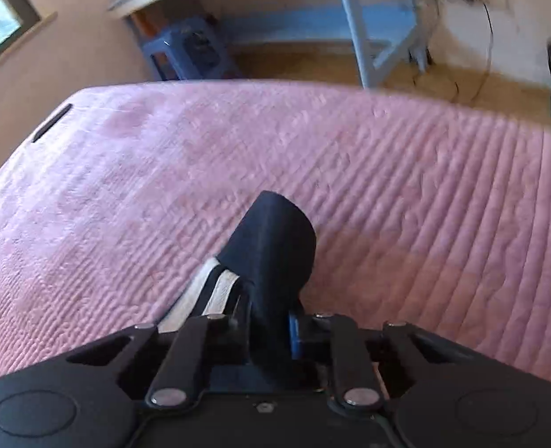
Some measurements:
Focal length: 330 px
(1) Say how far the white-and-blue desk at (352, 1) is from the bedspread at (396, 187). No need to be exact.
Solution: 803 millimetres
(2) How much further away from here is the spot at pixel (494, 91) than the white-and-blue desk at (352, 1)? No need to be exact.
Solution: 249 millimetres
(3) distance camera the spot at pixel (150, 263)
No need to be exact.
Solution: 232 millimetres
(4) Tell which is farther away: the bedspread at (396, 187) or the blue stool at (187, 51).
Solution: The blue stool
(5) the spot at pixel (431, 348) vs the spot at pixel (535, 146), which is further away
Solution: The spot at pixel (535, 146)
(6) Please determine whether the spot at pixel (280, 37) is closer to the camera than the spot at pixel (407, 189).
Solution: Nope
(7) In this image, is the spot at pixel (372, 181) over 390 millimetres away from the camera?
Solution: Nope
